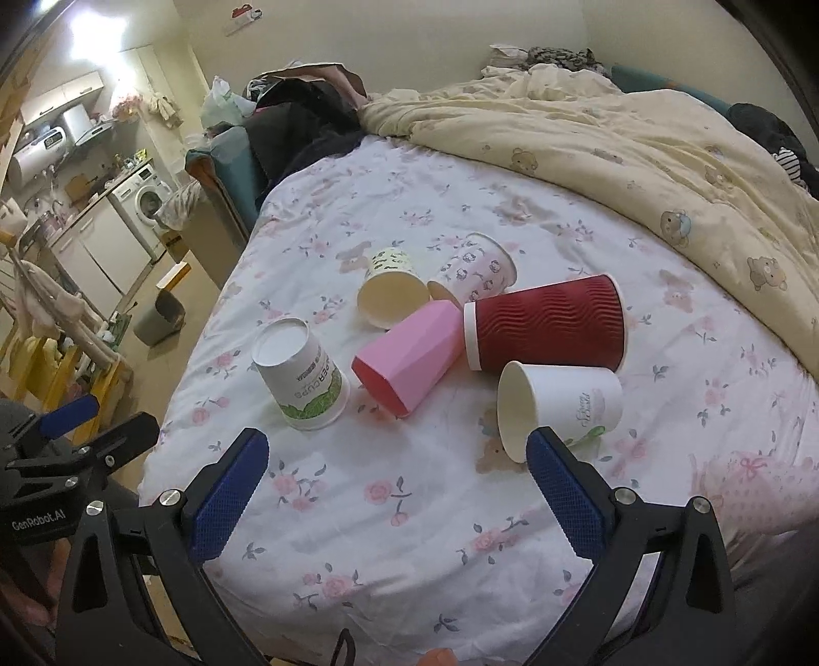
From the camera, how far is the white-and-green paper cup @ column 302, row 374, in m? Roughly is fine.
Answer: 0.23
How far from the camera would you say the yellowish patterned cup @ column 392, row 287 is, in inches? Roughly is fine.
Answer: 12
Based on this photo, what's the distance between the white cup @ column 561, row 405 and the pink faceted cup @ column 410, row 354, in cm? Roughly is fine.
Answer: 12
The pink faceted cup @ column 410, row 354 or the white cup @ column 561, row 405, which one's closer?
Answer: white cup
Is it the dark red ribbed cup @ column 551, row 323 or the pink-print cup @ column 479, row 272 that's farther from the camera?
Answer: pink-print cup
